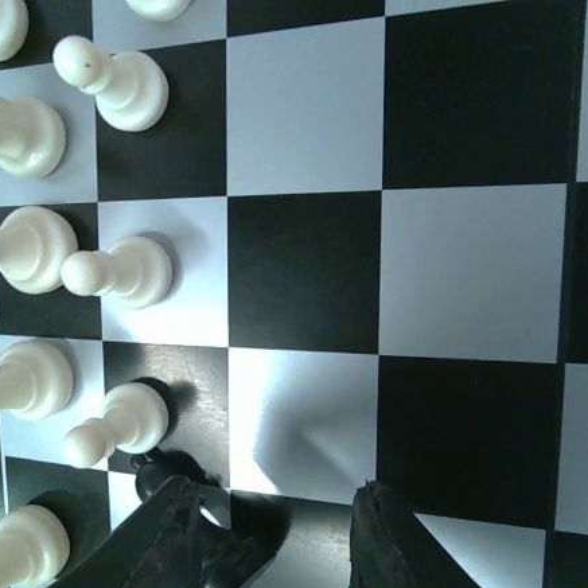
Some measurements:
**Question:** Would you need to slide right to line up with the board at x=463, y=269?
**Answer:** yep

**Question:** How far in front of the end effector tip, along its axis, is the board at x=463, y=269? Give it in cm.
**Answer:** about 2 centimetres

**Question:** vertical gripper-frame offset to the board at x=463, y=269? Give it in cm.
**Answer:** up 4 centimetres

